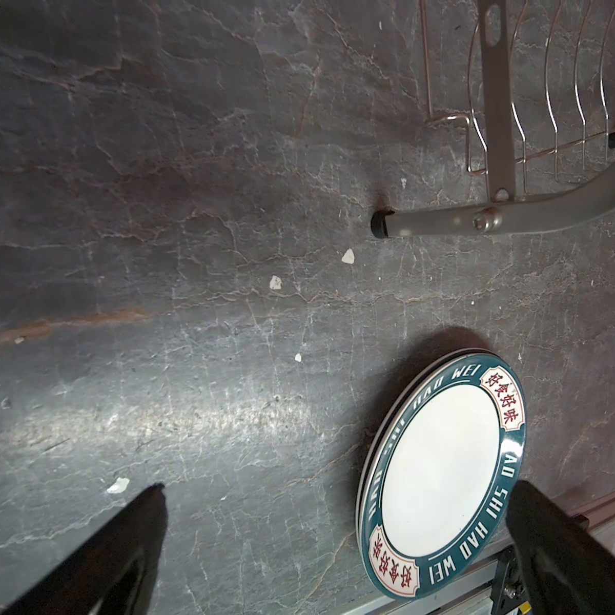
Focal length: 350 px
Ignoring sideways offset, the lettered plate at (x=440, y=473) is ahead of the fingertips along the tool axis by 5.2 inches.
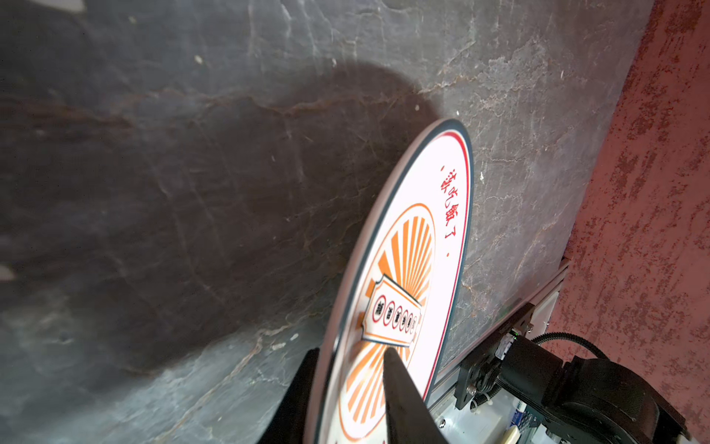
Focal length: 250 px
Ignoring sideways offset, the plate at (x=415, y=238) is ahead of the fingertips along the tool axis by 2.4 inches.
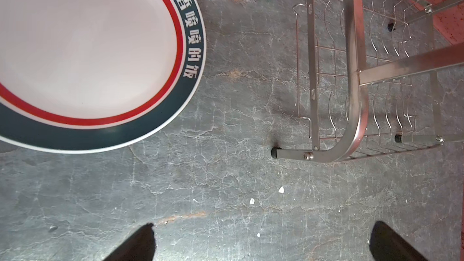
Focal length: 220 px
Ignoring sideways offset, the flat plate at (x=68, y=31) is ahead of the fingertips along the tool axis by 5.3 inches.
